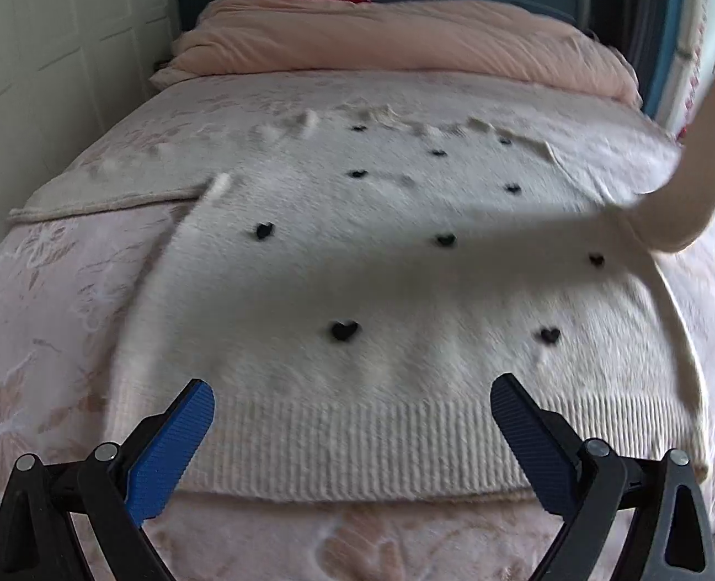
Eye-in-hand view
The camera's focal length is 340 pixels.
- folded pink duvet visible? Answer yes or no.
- yes
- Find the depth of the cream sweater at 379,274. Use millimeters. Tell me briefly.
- About 256 millimetres.
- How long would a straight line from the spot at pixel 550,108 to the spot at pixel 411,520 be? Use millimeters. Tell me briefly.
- ~882 millimetres
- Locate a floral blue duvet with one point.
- I don't see any floral blue duvet in this image.
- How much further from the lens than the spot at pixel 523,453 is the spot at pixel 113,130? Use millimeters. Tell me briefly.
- I'd say 423 millimetres.
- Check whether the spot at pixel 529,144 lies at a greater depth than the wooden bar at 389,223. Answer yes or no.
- No wooden bar in view, so I can't say.
